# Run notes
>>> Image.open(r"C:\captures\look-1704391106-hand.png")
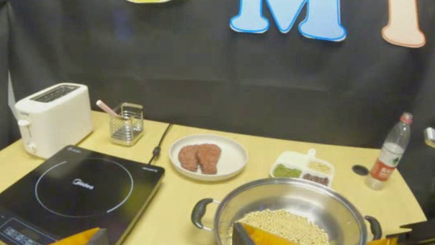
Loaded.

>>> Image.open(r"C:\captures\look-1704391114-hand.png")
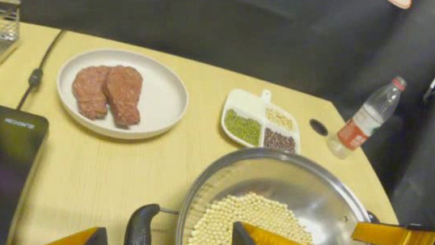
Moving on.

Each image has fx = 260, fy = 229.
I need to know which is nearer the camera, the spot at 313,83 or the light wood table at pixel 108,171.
the light wood table at pixel 108,171
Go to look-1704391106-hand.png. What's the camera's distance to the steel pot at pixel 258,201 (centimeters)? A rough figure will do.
about 51 cm
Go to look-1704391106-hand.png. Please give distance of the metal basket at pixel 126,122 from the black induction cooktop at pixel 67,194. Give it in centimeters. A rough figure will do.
about 33 cm
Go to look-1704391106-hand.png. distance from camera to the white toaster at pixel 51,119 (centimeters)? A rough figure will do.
about 58 cm
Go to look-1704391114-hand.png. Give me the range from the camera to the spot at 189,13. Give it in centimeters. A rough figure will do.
about 54 cm
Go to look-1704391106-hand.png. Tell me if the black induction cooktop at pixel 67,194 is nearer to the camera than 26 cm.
no
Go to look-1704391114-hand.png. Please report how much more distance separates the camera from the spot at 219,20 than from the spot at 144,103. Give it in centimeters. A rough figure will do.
about 16 cm
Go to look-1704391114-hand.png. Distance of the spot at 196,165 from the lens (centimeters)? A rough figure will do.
about 37 cm
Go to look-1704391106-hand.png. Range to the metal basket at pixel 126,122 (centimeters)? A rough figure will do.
about 72 cm
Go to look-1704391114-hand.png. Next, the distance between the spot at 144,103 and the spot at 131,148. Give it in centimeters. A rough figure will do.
about 10 cm
